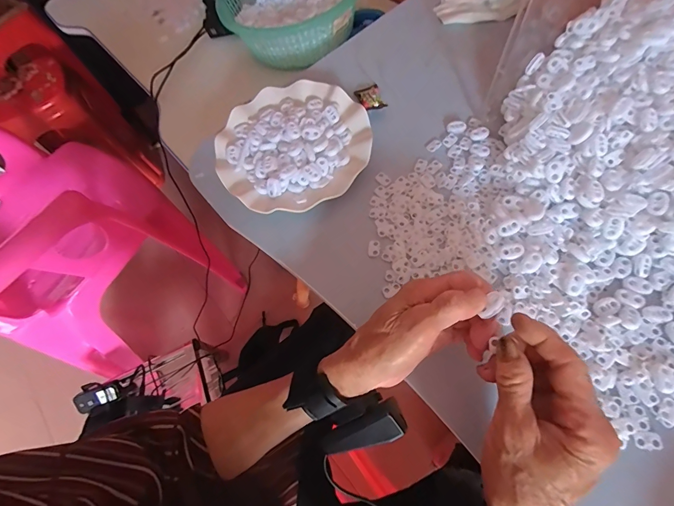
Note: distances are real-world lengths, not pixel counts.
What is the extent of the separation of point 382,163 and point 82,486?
1.293ft

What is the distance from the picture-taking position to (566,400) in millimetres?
216

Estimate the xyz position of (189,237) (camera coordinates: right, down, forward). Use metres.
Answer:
(-0.369, -0.040, 0.879)

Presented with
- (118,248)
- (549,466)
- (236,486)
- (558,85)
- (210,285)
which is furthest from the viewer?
(210,285)

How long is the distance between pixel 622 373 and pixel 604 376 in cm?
1.6

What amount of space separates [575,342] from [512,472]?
0.150 meters

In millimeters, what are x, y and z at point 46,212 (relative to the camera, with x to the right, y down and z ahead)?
(-490, -69, 593)

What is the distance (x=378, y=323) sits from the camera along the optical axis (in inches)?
10.28

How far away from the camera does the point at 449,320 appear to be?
24.9 centimetres

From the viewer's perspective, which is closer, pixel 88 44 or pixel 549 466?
pixel 549 466

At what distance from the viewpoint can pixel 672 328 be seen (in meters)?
0.301

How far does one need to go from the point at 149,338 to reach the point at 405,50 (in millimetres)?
1268

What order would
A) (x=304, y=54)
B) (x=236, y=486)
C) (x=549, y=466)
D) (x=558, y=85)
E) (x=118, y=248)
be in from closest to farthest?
(x=549, y=466) → (x=558, y=85) → (x=236, y=486) → (x=304, y=54) → (x=118, y=248)

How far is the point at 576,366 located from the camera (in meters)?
0.219

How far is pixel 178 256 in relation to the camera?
117.4 centimetres

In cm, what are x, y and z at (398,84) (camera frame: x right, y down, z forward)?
(8.2, -22.2, 46.4)

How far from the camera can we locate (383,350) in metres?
0.250

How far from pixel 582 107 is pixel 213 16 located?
66.0 centimetres

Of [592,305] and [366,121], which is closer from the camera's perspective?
[592,305]

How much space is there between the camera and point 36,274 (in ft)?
2.695

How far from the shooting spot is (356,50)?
1.601 ft

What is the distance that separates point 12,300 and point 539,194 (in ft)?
3.395

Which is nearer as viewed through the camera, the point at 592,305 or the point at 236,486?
the point at 592,305
